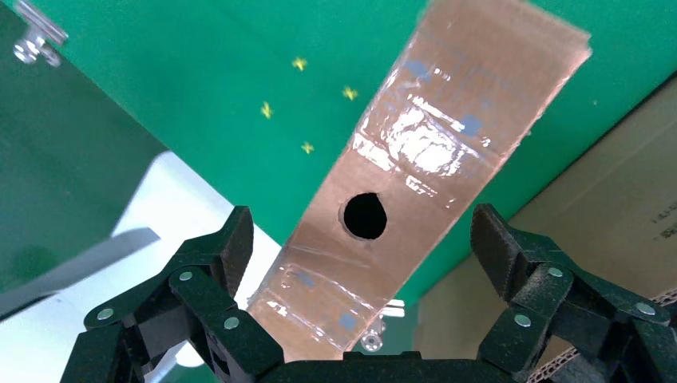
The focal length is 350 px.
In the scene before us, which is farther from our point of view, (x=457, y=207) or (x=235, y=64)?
(x=235, y=64)

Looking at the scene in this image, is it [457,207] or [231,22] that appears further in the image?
[231,22]

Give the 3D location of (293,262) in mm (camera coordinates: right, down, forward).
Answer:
(-21, 30, 154)

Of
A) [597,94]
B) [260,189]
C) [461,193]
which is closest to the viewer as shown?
[461,193]

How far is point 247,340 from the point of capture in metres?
0.08

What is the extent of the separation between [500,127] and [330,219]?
0.07m

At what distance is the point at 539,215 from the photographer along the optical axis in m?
0.33

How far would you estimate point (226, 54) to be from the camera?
385 millimetres

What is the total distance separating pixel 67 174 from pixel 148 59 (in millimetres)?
257

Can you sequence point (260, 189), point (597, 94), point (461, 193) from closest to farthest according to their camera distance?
point (461, 193)
point (597, 94)
point (260, 189)

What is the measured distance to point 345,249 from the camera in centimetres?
14.7

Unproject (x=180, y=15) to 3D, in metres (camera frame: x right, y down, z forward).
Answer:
(-0.178, -0.201, 0.385)

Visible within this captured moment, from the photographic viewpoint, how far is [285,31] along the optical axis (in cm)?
35.9

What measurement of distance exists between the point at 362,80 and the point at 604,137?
0.23 meters

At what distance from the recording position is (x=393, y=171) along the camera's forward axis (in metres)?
0.13

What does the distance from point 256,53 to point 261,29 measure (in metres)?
0.02

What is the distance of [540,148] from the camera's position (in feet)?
1.09

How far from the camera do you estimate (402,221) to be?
13.8 cm

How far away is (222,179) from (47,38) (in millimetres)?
293

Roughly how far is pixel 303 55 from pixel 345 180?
26.7 centimetres

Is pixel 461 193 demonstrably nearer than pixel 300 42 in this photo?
Yes

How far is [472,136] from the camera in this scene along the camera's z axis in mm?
124

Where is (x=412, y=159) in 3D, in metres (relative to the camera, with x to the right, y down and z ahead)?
(0.027, -0.013, 0.131)
